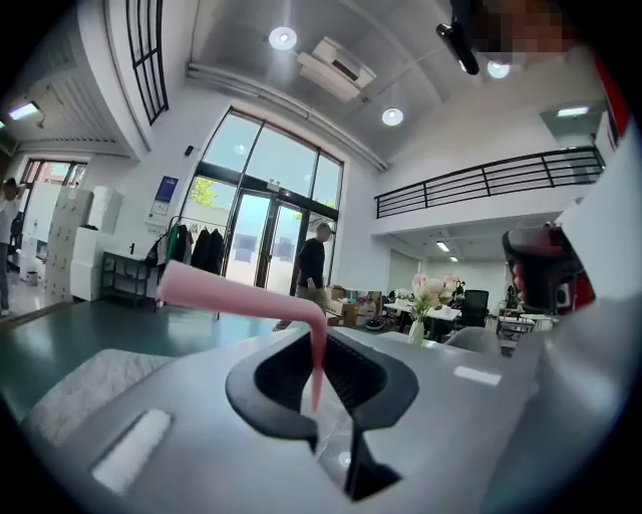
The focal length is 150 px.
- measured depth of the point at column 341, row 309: 3.01 m
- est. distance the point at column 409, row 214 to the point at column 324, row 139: 3.10 m
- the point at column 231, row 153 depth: 2.55 m
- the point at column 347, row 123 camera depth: 3.74 m
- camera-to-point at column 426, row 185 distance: 3.33 m
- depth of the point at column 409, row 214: 3.68 m
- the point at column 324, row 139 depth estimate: 3.54 m
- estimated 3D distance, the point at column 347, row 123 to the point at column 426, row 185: 2.97 m
